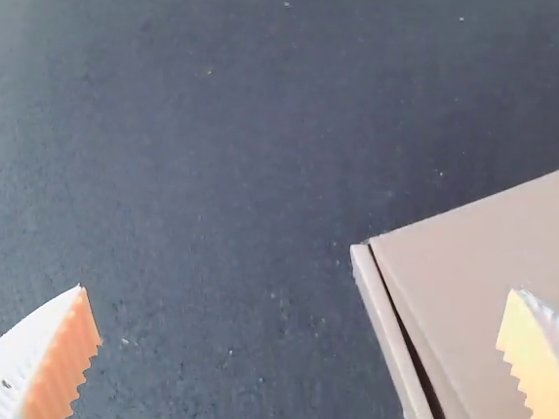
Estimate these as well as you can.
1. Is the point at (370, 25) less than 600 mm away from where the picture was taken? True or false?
True.
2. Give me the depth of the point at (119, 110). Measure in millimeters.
Approximately 345 mm.
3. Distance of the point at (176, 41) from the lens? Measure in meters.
0.357 m, roughly.
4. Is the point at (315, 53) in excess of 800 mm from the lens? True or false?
False.
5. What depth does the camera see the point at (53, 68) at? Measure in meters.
Depth: 0.371 m.
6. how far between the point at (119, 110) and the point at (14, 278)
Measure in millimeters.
Estimated: 135 mm.
